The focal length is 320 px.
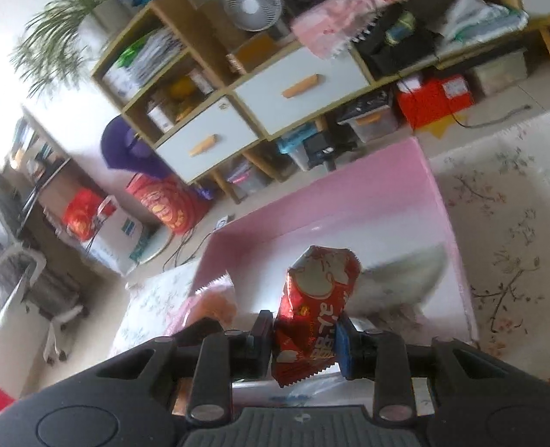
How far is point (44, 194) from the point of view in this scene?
4.742 feet

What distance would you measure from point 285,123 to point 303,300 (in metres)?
0.91

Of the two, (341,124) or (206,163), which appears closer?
(341,124)

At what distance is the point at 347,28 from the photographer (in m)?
0.72

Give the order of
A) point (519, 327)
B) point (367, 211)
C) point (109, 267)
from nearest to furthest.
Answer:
point (519, 327), point (367, 211), point (109, 267)

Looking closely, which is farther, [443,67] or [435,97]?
[435,97]

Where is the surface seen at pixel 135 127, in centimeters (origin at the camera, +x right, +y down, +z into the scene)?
(-50.8, -34.9, 105.6)

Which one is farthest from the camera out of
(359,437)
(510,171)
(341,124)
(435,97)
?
(341,124)

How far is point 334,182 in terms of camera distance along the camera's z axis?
0.970 ft

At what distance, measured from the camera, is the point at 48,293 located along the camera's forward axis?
176.1 cm

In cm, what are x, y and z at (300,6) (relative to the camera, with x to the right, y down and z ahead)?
(6.8, -73.4, 90.4)

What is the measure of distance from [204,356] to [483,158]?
0.28m

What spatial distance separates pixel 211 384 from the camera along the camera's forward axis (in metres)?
0.07

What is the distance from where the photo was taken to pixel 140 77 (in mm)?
914

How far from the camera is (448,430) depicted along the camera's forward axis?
42 mm

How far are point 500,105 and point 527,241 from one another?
80.4 centimetres

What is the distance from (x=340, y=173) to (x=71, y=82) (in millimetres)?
1320

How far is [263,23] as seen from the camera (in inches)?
33.61

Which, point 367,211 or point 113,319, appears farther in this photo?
point 113,319

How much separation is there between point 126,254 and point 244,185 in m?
0.81

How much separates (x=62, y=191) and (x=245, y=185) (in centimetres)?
114.7

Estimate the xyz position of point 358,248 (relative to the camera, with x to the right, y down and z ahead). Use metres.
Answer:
(0.071, 0.021, 0.270)

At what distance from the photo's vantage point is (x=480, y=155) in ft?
0.81
